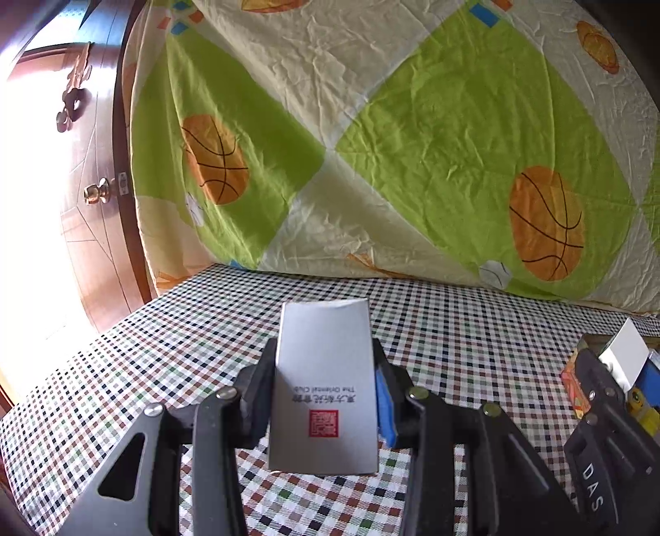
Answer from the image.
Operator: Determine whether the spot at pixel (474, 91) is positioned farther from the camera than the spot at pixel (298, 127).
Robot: nope
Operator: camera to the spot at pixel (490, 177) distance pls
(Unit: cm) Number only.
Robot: 24.3
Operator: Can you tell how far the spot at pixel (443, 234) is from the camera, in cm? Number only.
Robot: 31.1
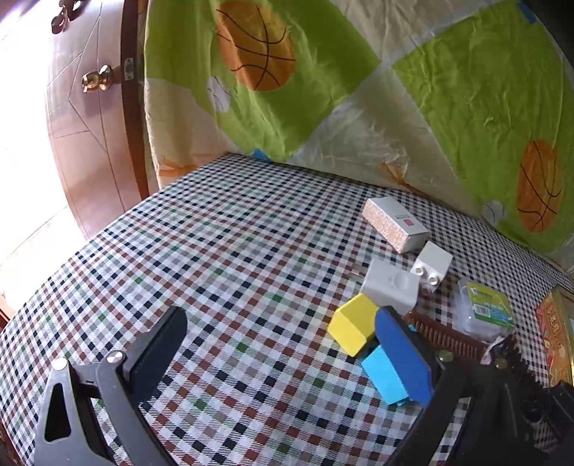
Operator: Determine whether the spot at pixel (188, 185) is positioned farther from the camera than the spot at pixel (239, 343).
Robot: yep
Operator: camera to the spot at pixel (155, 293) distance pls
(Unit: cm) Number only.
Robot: 15.9
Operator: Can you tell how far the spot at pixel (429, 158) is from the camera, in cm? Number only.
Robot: 28.8
